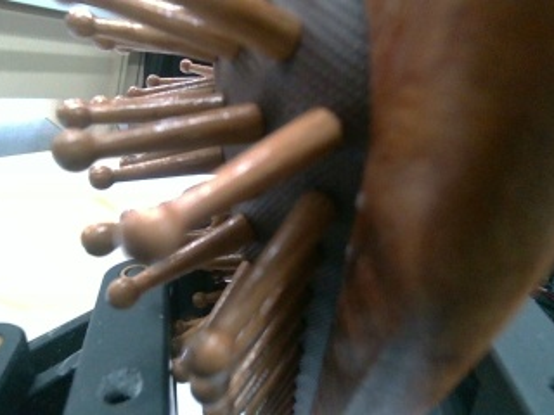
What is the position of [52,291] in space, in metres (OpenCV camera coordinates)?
(-0.180, 0.067, 0.286)

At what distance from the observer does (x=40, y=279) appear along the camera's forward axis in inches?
11.47

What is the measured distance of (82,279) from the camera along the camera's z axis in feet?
1.007

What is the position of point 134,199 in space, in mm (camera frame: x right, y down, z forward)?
(-171, -9, 437)

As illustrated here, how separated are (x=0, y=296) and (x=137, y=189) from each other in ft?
0.708

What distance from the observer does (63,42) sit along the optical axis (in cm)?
142.8

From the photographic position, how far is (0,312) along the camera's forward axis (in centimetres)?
25.3

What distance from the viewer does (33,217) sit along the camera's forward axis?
35.0cm

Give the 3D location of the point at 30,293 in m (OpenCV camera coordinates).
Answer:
(-0.192, 0.067, 0.276)

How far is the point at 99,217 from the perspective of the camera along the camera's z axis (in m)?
0.385

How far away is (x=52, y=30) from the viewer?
4.517 ft

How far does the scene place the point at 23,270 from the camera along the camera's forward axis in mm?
292

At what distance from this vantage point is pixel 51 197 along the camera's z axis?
0.384 meters

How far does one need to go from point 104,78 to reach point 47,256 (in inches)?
62.55
